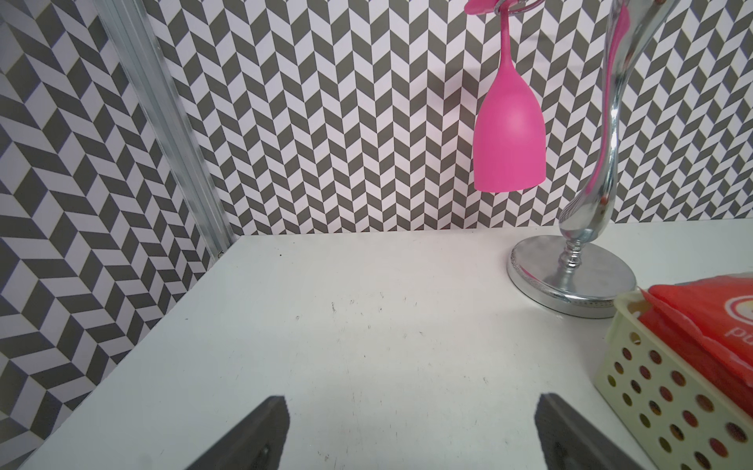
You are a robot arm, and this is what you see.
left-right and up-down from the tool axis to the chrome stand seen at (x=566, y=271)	right: 208 mm, down: 81 mm
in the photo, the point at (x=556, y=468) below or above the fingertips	below
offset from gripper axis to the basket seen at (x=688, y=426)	right: 179 mm, down: 75 mm
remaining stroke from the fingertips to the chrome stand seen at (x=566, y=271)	223 mm
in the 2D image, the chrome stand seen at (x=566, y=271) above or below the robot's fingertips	above
